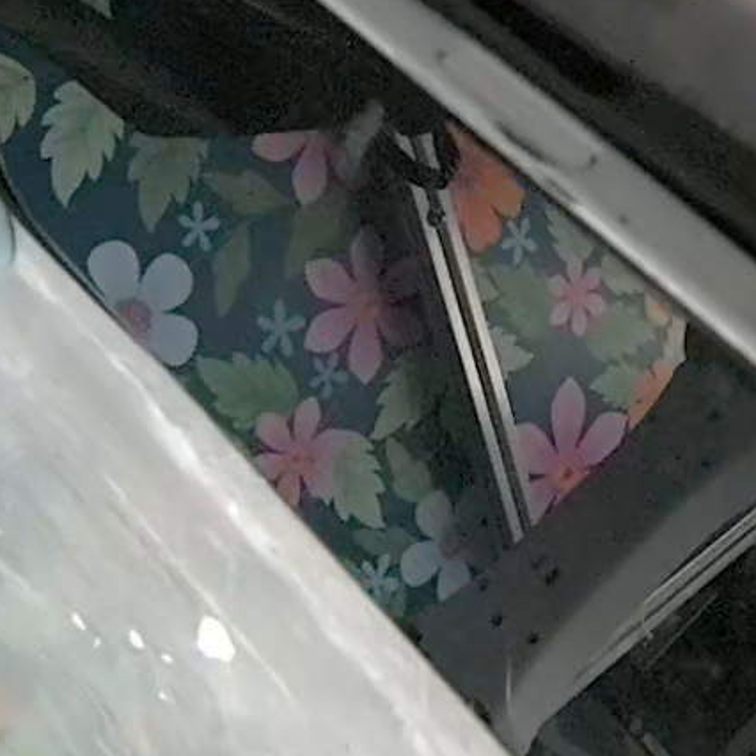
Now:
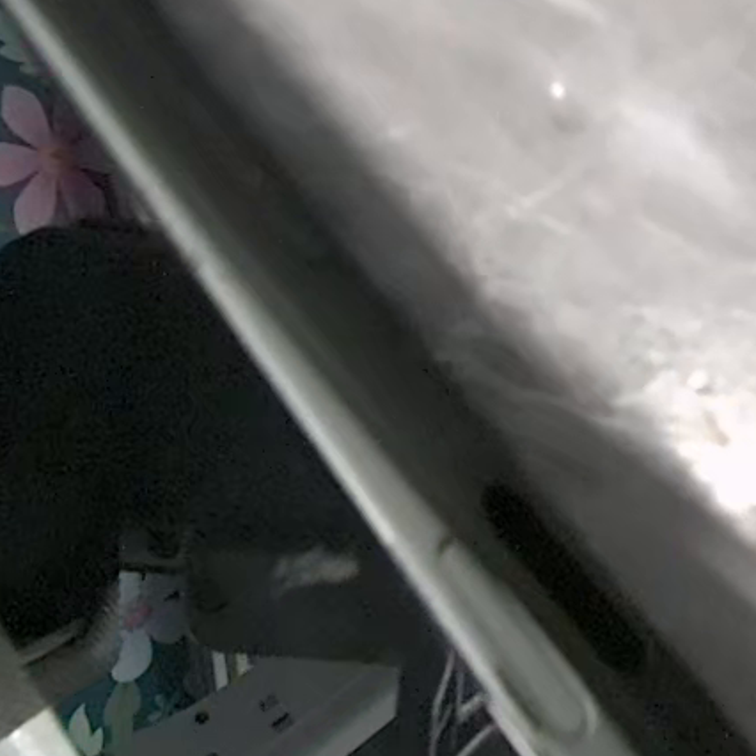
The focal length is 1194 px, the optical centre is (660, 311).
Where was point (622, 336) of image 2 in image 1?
out of view
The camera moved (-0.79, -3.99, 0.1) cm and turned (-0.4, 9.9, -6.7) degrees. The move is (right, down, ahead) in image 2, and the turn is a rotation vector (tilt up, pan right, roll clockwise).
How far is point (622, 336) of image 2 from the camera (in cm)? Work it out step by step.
In image 1: out of view, so can't triangulate
Estimated depth ≈ 9.3 cm
